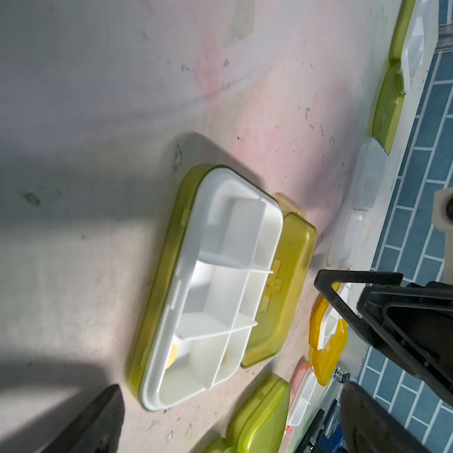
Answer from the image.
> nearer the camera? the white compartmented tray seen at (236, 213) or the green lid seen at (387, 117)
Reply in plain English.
That would be the white compartmented tray.
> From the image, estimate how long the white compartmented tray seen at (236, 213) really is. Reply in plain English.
Somewhere around 92 millimetres.
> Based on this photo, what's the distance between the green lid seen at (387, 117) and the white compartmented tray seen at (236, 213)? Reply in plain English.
Around 288 millimetres.
